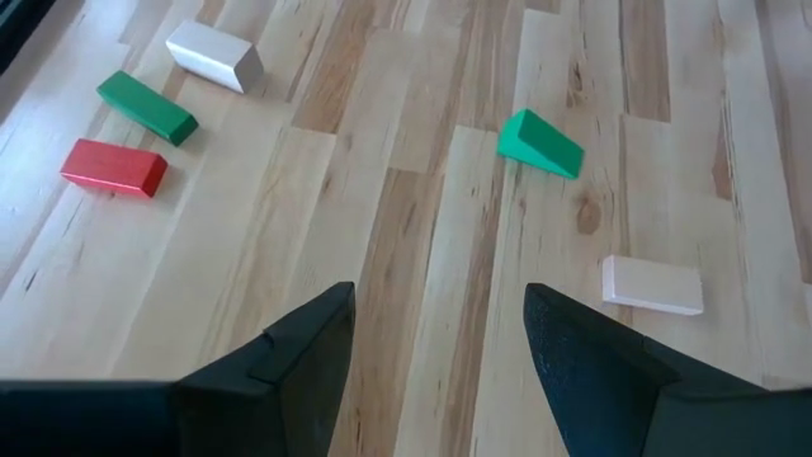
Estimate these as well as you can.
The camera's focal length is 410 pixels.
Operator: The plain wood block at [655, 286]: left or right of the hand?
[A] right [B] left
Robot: [A] right
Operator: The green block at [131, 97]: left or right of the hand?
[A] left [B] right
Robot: [A] left
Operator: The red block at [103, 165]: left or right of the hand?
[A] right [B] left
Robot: [B] left
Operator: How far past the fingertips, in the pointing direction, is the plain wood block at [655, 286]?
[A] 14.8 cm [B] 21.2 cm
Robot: [A] 14.8 cm
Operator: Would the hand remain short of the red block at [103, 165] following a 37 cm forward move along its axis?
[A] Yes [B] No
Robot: [B] No
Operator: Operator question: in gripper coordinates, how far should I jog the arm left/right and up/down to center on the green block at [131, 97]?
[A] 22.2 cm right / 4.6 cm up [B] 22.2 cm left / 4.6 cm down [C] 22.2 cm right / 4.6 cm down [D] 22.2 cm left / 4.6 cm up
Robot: [D] 22.2 cm left / 4.6 cm up
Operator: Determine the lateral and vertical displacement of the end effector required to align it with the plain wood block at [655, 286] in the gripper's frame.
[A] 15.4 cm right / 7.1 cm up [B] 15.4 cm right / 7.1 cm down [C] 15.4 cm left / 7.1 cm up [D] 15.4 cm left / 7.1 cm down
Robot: [B] 15.4 cm right / 7.1 cm down
